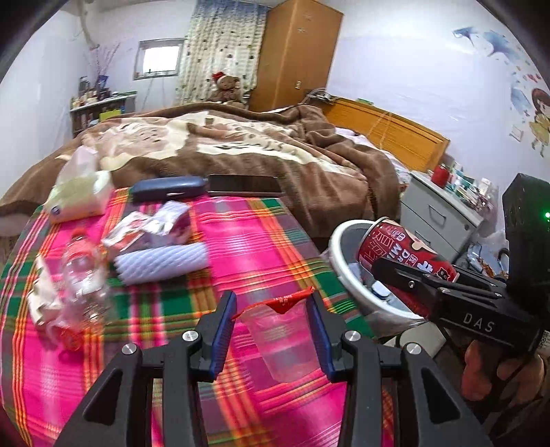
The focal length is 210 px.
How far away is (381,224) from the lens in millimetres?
156

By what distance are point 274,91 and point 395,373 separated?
212.3 cm

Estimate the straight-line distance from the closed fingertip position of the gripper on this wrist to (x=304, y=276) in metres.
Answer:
0.14

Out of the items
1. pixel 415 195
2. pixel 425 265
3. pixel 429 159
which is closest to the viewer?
pixel 425 265

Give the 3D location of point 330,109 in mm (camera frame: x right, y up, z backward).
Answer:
(507, 1176, -1573)

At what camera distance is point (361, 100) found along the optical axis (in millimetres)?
1327

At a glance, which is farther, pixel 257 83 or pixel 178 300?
pixel 257 83

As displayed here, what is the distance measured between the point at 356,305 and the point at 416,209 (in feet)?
2.45

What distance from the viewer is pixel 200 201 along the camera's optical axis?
1.154 ft

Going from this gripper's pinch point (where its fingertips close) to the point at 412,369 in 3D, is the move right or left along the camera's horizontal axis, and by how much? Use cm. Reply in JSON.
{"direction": "right", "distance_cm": 4.9}

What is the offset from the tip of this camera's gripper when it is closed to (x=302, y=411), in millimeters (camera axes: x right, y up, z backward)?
(26, -115, -10)

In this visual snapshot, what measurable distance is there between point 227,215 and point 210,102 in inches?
53.18

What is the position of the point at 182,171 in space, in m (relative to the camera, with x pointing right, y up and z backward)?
(-0.236, 0.182, -0.491)

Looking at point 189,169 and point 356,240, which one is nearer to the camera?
point 356,240

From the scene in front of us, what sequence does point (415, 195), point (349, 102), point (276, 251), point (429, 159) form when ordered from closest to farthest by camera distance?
point (276, 251)
point (415, 195)
point (429, 159)
point (349, 102)

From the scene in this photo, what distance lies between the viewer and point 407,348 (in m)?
0.06

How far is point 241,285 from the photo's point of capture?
0.788ft

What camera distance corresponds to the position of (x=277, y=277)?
0.26m

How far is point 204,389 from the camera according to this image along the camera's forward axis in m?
0.14

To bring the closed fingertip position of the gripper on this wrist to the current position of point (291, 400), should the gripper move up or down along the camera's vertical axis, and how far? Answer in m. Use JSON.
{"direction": "down", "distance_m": 0.106}

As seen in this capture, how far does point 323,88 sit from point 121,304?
2263 mm

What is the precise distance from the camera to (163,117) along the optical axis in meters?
1.13

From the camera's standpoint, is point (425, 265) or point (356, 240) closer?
point (425, 265)

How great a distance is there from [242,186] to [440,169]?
810 millimetres

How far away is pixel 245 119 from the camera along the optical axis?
1311 millimetres

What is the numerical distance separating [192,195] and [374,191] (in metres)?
0.69

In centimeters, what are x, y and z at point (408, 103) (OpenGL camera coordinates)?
(91.1, 92.9, -97.9)
